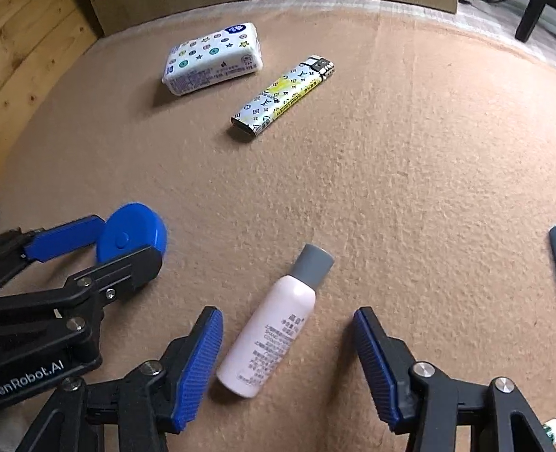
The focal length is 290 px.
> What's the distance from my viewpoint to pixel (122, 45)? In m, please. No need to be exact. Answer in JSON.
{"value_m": 0.32}
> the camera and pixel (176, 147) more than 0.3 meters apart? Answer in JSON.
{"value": false}
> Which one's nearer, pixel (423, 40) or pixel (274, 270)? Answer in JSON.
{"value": "pixel (274, 270)"}
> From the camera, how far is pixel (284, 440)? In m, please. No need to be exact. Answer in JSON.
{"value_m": 0.11}
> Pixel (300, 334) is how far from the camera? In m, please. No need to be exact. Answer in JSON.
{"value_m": 0.12}
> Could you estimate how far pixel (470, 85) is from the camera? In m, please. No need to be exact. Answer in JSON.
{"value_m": 0.16}
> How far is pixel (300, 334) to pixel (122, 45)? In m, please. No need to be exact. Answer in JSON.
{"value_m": 0.45}
